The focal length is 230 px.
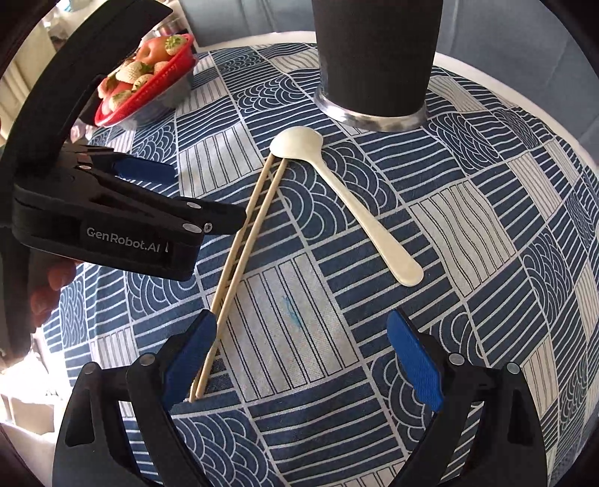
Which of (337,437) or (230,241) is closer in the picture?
(337,437)

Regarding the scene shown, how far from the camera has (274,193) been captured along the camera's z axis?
15.7cm

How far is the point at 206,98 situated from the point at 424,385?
13.44 inches

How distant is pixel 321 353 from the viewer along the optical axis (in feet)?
0.385

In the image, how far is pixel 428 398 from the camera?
2.42 inches

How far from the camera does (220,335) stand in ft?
0.418

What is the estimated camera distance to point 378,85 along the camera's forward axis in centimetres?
13.7

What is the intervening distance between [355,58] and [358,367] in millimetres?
205

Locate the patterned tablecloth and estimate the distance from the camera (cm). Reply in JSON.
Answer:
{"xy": [487, 225], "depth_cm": 12.9}

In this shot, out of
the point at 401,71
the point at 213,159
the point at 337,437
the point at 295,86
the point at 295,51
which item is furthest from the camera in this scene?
the point at 295,51

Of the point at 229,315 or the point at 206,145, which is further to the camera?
the point at 206,145

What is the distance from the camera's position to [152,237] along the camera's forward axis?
68 millimetres

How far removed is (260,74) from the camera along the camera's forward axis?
0.785 feet

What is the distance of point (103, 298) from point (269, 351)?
16.1 cm

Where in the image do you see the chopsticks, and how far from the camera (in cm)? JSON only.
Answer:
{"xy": [243, 259], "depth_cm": 14.1}

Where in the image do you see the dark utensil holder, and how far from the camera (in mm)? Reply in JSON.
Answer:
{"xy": [374, 60], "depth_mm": 118}

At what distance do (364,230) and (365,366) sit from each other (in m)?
0.082

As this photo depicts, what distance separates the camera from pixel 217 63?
284mm

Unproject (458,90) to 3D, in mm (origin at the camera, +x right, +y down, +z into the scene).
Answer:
(209, -208, 193)

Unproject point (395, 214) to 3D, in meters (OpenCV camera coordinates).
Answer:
(0.064, -0.023, 0.142)

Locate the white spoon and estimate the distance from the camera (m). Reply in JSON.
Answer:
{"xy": [348, 202], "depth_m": 0.144}
